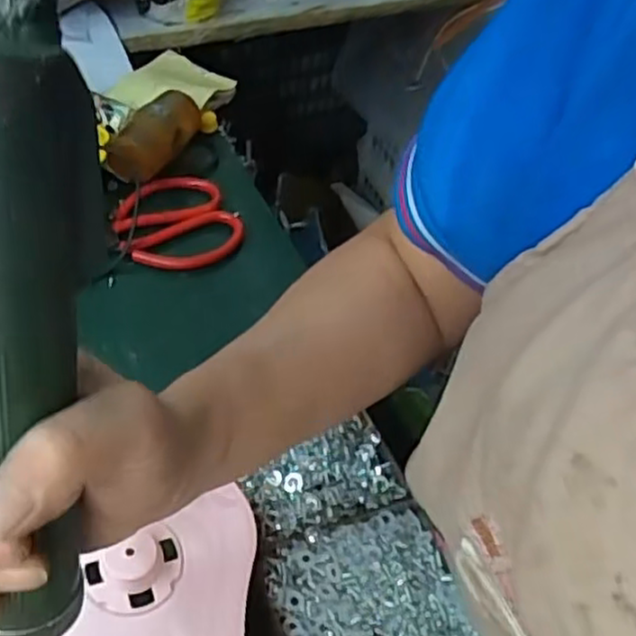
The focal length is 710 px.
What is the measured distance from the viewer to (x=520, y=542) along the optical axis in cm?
25.0

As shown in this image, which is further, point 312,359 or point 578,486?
point 312,359

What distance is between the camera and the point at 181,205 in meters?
0.615

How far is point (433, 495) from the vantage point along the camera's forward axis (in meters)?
0.322

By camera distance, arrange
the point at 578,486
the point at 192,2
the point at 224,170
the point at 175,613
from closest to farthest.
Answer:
the point at 578,486 → the point at 175,613 → the point at 224,170 → the point at 192,2

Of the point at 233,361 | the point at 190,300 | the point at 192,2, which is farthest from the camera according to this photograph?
the point at 192,2

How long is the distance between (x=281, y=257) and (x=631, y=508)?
409 millimetres

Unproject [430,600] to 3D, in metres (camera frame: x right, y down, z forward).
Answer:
(0.054, 0.145, 0.377)

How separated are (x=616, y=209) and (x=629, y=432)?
2.83 inches

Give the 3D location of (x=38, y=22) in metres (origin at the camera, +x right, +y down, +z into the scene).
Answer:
(-0.064, -0.067, 0.152)

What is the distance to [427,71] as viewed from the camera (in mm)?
882

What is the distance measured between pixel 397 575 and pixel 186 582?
110mm

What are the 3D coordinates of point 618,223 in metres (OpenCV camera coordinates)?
(0.092, -0.029, 0.243)

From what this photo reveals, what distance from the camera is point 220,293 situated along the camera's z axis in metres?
0.563

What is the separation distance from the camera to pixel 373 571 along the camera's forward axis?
1.239 feet

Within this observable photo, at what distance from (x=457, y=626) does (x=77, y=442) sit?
265mm

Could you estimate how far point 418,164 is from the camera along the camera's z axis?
35.3cm

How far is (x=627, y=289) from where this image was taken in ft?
0.761

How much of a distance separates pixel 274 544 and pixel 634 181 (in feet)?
0.812

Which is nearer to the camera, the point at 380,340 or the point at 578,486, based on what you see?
the point at 578,486

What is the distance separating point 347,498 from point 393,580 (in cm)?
5.1

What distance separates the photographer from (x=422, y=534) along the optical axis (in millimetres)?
397
